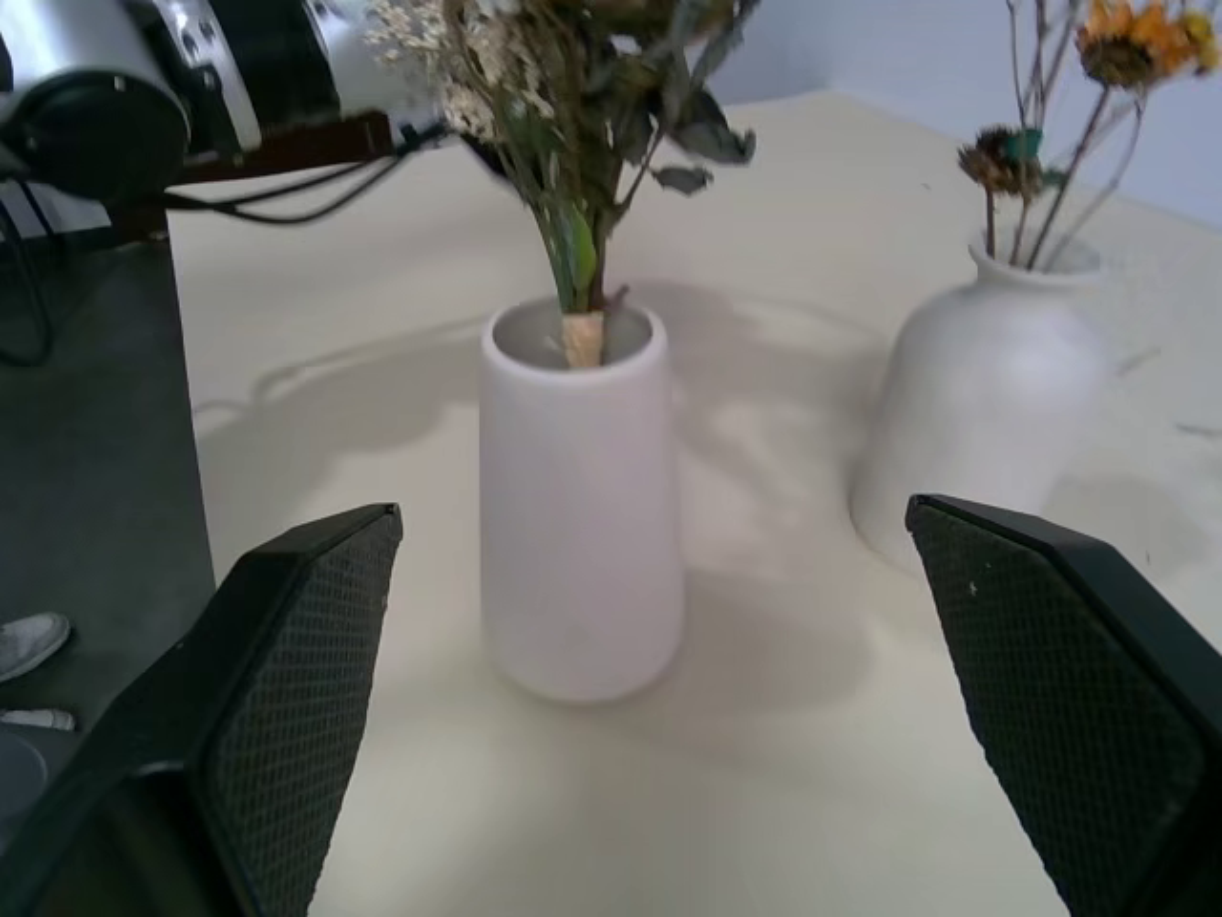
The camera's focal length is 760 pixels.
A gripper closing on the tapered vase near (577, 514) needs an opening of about 6.6 cm.
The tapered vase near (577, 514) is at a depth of 22.9 cm.
